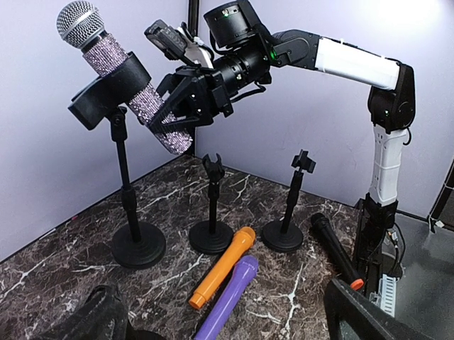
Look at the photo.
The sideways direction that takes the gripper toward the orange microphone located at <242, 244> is right.
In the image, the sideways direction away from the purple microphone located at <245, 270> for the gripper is left.
